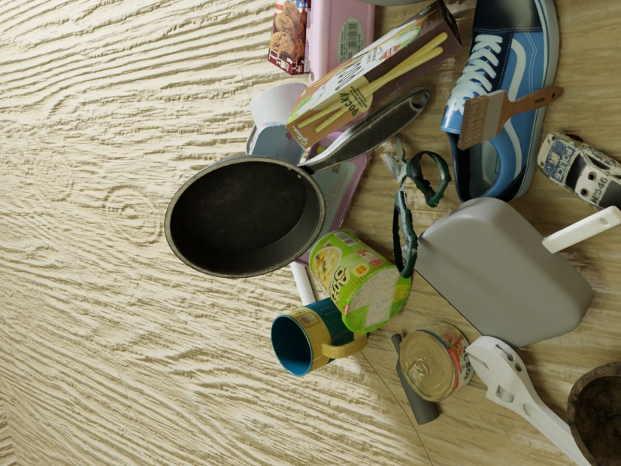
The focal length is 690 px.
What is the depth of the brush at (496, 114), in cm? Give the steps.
Opposite edges: (458, 135), (563, 89)
Physical size across the line of sight ≈ 10.2 cm
Apparent size = √((563 - 458)² + (135 - 89)²) = 115 px
Distance = focal length · physical size / apparent size = 690 · 10.2 / 115 = 61.2 cm
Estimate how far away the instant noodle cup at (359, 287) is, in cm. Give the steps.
Opposite edges: (312, 248), (394, 315)
Physical size across the line of sight ≈ 13.3 cm
Apparent size = √((394 - 312)² + (315 - 248)²) = 106 px
Distance = focal length · physical size / apparent size = 690 · 13.3 / 106 = 86.6 cm
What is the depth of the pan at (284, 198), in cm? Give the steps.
Opposite edges: (168, 205), (425, 107)
Physical size across the line of sight ≈ 32.0 cm
Apparent size = √((425 - 168)² + (205 - 107)²) = 275 px
Distance = focal length · physical size / apparent size = 690 · 32.0 / 275 = 80.3 cm
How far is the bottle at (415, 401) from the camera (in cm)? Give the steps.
Opposite edges: (394, 334), (429, 422)
Physical size across the line of sight ≈ 11.9 cm
Apparent size = √((429 - 394)² + (422 - 334)²) = 95 px
Distance = focal length · physical size / apparent size = 690 · 11.9 / 95 = 86.4 cm
